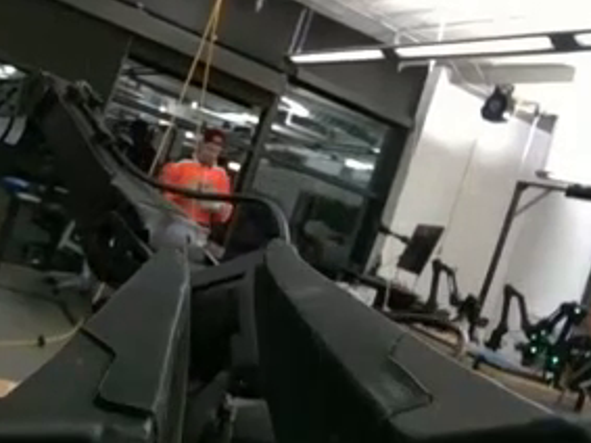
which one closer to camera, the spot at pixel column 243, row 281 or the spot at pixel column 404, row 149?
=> The spot at pixel column 243, row 281.
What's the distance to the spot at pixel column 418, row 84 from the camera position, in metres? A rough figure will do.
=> 5.4 meters.
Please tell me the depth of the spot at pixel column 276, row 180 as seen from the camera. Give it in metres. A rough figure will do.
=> 5.1 meters.
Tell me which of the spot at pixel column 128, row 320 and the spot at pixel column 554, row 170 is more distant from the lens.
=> The spot at pixel column 554, row 170.
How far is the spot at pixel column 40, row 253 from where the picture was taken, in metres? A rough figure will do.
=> 4.4 meters.
